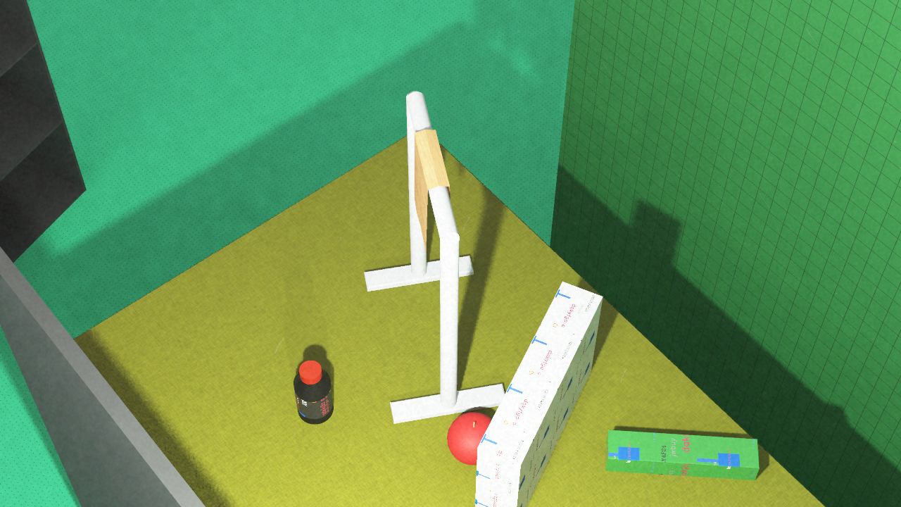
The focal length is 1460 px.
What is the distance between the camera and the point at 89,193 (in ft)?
10.344

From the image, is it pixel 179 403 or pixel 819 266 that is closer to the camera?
pixel 179 403

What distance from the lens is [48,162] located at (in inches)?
124.07

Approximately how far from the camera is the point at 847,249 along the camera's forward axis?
2183mm

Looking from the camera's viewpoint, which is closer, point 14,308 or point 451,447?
point 14,308

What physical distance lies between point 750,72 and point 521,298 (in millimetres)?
474

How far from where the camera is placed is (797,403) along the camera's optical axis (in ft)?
8.289

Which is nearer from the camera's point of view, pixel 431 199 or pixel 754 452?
pixel 431 199

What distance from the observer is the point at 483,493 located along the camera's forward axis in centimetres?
187.4

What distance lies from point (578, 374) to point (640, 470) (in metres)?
0.157

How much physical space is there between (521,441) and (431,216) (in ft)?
1.779

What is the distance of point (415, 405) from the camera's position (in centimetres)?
202.2

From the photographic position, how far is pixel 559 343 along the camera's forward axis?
187.2 centimetres

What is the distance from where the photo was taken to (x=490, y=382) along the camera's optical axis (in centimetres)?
206.0

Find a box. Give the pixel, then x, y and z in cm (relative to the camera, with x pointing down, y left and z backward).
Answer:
[682, 455], at (27.0, -31.1, -195.1)

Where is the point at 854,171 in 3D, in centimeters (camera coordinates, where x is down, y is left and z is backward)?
(-11.7, -57.6, -207.2)

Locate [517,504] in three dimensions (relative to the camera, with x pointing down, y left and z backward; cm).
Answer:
(32.1, -8.6, -186.1)

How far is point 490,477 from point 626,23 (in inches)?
33.67
